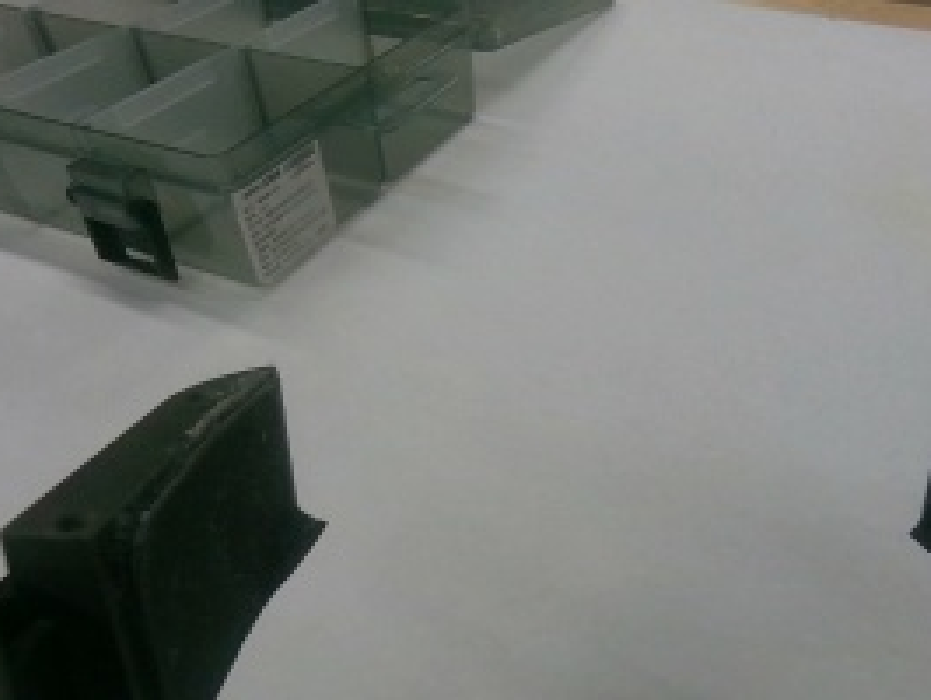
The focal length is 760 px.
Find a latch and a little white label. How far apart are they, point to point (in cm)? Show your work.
Latch: at (110, 190), depth ~ 20.1 cm
Little white label: at (285, 208), depth ~ 21.2 cm
Offset in the image plane ~ 4.3 cm
Depth offset = 21.2 - 20.1 = 1.1 cm
Total distance = sqrt(offset in the image plane**2 + depth offset**2) = sqrt(4.3**2 + 1.1**2) = 4.4 cm
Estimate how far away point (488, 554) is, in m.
0.157
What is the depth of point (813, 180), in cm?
25.8
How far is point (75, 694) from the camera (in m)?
0.066
